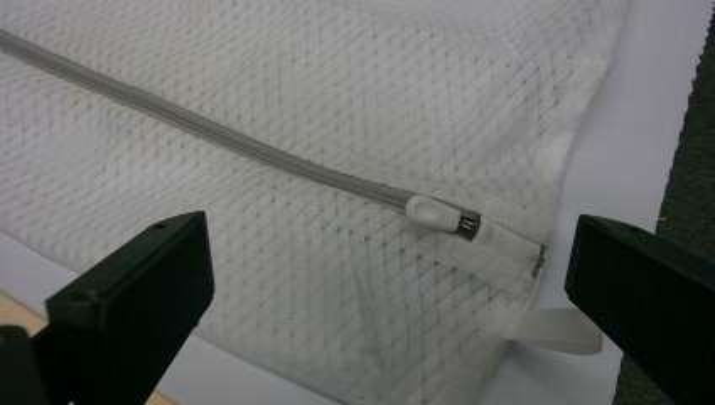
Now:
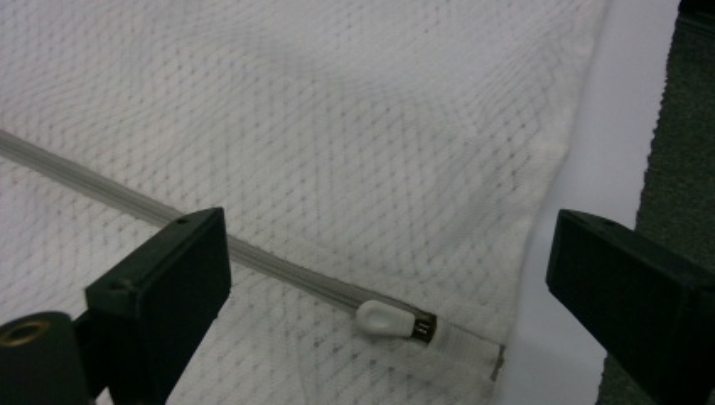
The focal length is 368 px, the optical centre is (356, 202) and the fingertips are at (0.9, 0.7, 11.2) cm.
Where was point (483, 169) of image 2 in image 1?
[525, 85]
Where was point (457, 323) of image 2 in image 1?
[500, 222]
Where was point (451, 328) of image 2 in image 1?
[494, 226]
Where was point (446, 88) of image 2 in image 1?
[487, 19]
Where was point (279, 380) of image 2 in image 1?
[332, 270]
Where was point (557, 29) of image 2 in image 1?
out of view
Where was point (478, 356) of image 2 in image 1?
[519, 253]
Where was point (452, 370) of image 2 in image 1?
[495, 264]
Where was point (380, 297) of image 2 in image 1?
[426, 198]
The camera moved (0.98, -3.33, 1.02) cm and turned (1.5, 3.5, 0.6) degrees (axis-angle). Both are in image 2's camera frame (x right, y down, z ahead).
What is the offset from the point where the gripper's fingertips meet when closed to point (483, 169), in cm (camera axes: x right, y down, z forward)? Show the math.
Same point in image 1: (525, 85)
Lens distortion: small
Corrected for the turn = (525, 85) rotated by (-1.5, -3.5, -0.6) degrees = (496, 97)
Parallax in y = 97 − 169 = -72 px
Pixels from centre = 97 − 202 = -105 px
Depth = (focal length × move down − pixels from centre × move ahead) / parallax = (368 × (-3.33) − (-105) × 1.02) / (-72) = (-1225.44 − (-107.1)) / (-72) = -1118.34 / (-72) = 15.5 cm
Right of the camera = (x − centre x) × depth / focal length = (483 − 356) × 15.5 / 368 = 5.3 cm
Down from the camera = (y − centre y) × depth / focal length = (169 − 202) × 15.5 / 368 = -1.4 cm
Offset = (right, down, depth) − fingertips = (5.3, -1.4, 15.5) − (0.9, 0.7, 11.2) = (4.4, -2.1, 4.3) cm
Between the fingers? no
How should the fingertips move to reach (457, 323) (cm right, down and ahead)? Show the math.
Same point in image 1: (500, 222)
Lens distortion: small
Corrected for the turn = (500, 222) rotated by (-1.5, -3.5, -0.6) degrees = (475, 230)
Parallax in y = 230 − 323 = -93 px
Pixels from centre = 230 − 202 = 28 px
Depth = (focal length × move down − pixels from centre × move ahead) / parallax = (368 × (-3.33) − 28 × 1.02) / (-93) = (-1225.44 − 28.56) / (-93) = -1254 / (-93) = 13.5 cm
Right of the camera = (x − centre x) × depth / focal length = (457 − 356) × 13.5 / 368 = 3.7 cm
Down from the camera = (y − centre y) × depth / focal length = (323 − 202) × 13.5 / 368 = 4.4 cm
Offset = (right, down, depth) − fingertips = (3.7, 4.4, 13.5) − (0.9, 0.7, 11.2) = (2.8, 3.7, 2.3) cm
Between the fingers? no
